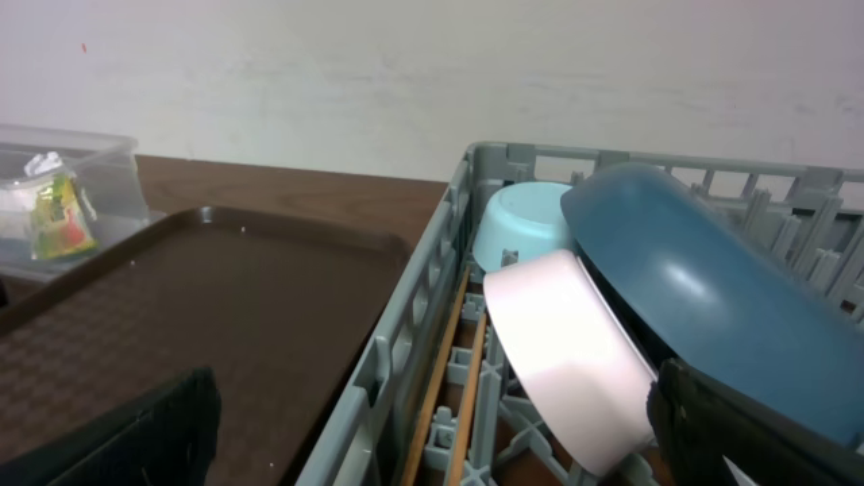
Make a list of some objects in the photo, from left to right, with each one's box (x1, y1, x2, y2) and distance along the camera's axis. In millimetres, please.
- brown tray: [0, 208, 409, 485]; 382 mm
- clear plastic container: [0, 124, 150, 281]; 431 mm
- yellow green snack packet: [31, 173, 97, 259]; 440 mm
- gray plastic dish rack: [298, 143, 864, 485]; 432 mm
- wooden chopstick: [401, 269, 470, 486]; 246 mm
- wooden chopstick: [448, 312, 487, 486]; 272 mm
- light blue cup: [473, 182, 574, 273]; 325 mm
- white bowl: [483, 250, 656, 477]; 187 mm
- blue bowl: [560, 163, 864, 446]; 185 mm

